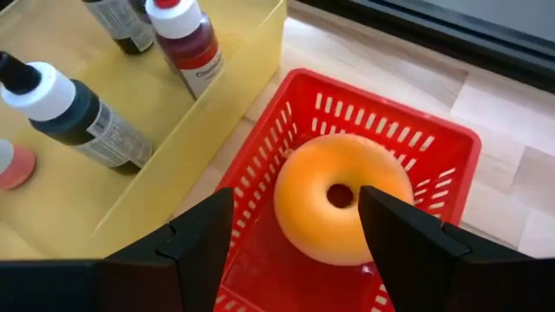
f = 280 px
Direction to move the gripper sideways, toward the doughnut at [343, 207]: right.
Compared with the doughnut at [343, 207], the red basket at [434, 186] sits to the right in the photo.
